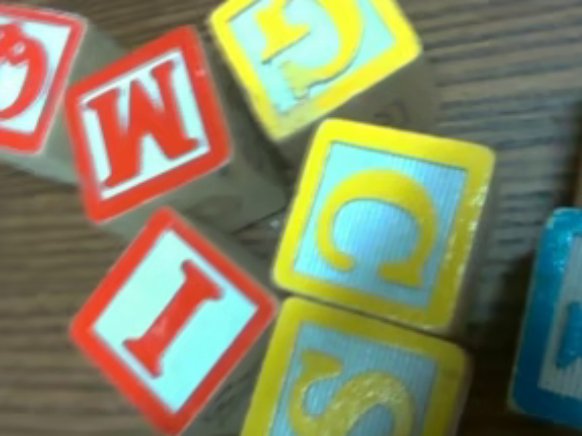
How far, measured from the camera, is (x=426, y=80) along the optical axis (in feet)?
0.386

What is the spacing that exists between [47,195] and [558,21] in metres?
0.122

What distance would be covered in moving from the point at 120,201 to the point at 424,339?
0.059 meters

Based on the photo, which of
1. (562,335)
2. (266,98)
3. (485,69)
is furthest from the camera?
(485,69)

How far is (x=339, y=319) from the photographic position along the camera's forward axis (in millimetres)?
103

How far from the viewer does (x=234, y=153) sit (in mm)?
115

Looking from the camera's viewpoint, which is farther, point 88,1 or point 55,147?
point 88,1

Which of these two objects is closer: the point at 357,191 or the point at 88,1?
the point at 357,191

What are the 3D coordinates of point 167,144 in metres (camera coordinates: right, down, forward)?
(-0.022, -0.013, 0.119)

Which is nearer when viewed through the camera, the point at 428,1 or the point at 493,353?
the point at 493,353

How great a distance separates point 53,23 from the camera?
0.440ft

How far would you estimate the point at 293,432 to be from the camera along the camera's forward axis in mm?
100

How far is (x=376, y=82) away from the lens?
0.109 meters

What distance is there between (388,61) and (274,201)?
0.041m

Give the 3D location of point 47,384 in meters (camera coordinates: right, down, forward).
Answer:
(-0.057, 0.039, 0.152)

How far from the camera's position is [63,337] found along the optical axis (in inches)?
6.03

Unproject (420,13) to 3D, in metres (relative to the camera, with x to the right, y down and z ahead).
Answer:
(0.028, -0.043, 0.143)

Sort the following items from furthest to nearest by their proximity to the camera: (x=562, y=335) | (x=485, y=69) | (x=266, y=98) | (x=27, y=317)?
(x=27, y=317) > (x=485, y=69) > (x=266, y=98) > (x=562, y=335)

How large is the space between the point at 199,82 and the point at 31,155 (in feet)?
0.124

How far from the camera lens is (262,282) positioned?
0.360ft

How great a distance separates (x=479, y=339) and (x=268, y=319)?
0.044 meters

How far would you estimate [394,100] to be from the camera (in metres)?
0.118
